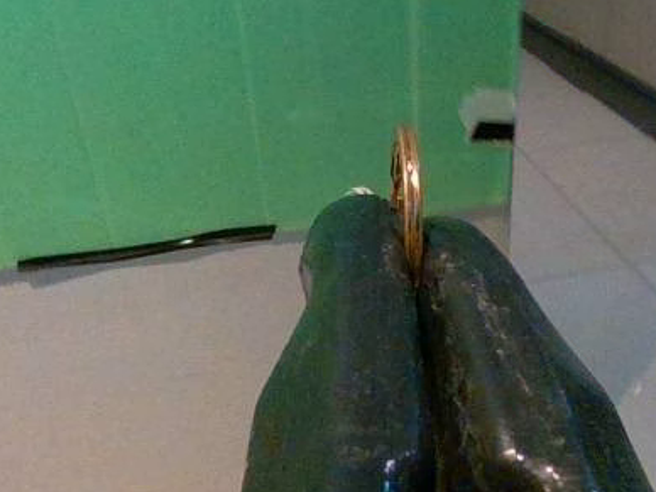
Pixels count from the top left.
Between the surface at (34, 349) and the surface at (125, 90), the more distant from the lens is the surface at (34, 349).
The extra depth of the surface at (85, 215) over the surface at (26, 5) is 8.2 centimeters.
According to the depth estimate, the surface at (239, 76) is 44.7 centimeters from the camera.
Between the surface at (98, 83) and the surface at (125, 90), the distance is 1.7 centimeters.
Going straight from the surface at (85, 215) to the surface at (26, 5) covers 15.0 centimeters.
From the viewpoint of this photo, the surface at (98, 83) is 44.0 centimeters away.
